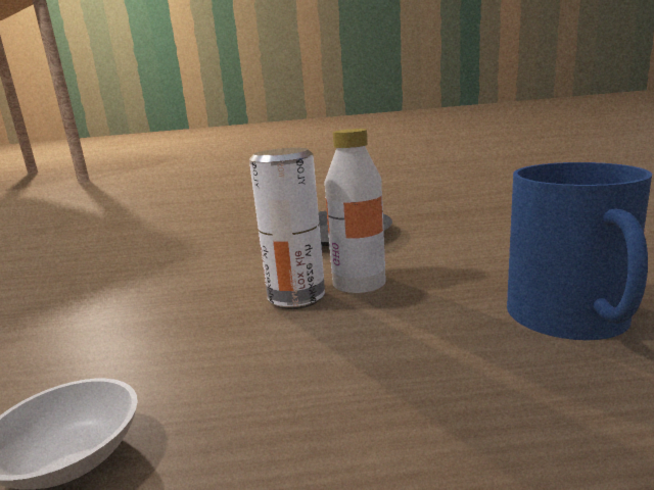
In camera coordinates, the surface at (x=341, y=184) has a depth of 404 millimetres.
The nearer to the camera, of the can at (x=288, y=226) and the mug at (x=577, y=248), is the mug.
When the bottle at (x=355, y=214) and the bowl at (x=55, y=434) are compared by distance to the camera, the closer is the bowl.
Measured in 3D, the distance from the bowl at (x=55, y=434) to the surface at (x=341, y=184) is 269 millimetres.
Relative to the camera, the surface at (x=540, y=229) is deeper than the surface at (x=349, y=451) by 75 millimetres.
The z-distance from the camera to the surface at (x=552, y=290) is 327 millimetres.
The z-distance from the camera to the surface at (x=571, y=294) is 321 millimetres.
The camera depth at the surface at (x=619, y=342) is 323 millimetres.
